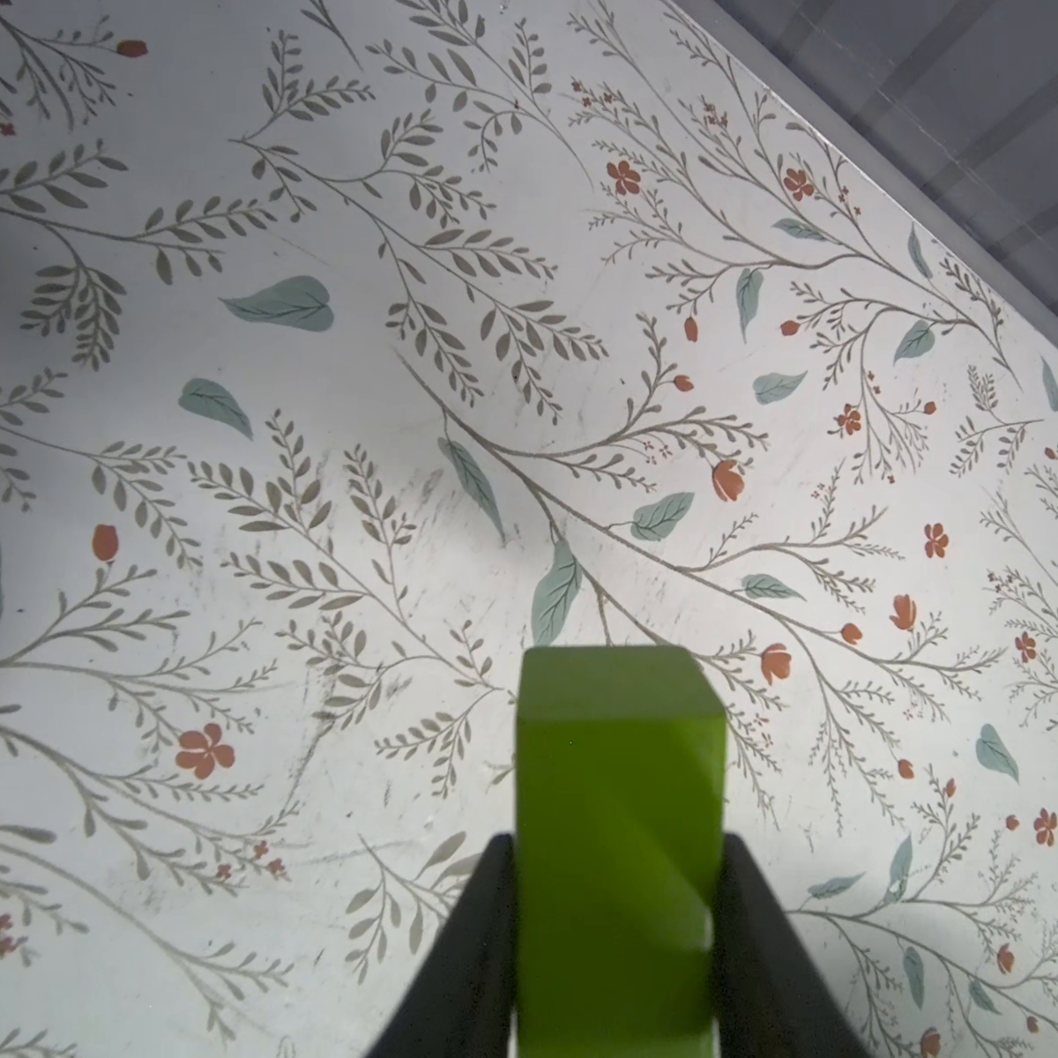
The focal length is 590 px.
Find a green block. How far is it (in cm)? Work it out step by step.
Position in the image: (622, 714)
Opposite edges: (516, 852), (721, 852)
Apparent span = 721 - 516 = 205 px
Actual span ≈ 2.8 cm
Depth = focal length · actual span / apparent span = 590 · 2.8 / 205 = 8.1 cm
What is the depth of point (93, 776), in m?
0.161
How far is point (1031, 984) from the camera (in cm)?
27.0
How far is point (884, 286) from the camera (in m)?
0.295
